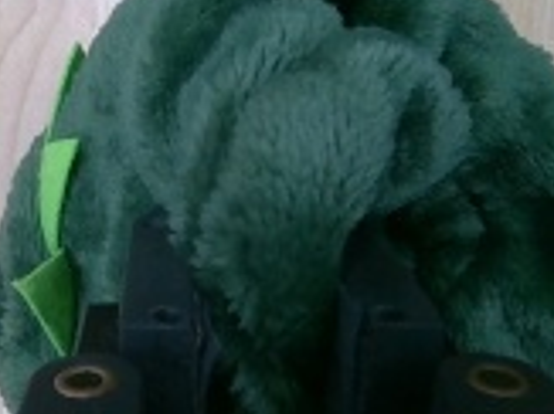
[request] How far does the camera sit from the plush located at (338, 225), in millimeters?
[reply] About 85 millimeters
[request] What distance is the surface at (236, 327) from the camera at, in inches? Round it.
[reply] About 3 inches
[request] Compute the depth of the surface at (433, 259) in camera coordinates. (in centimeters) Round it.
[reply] About 11 centimeters
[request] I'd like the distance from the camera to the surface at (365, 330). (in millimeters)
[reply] About 78 millimeters
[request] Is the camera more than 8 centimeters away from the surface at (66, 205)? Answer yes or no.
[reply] Yes
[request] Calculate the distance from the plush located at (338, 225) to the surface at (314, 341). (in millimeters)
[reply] About 14 millimeters
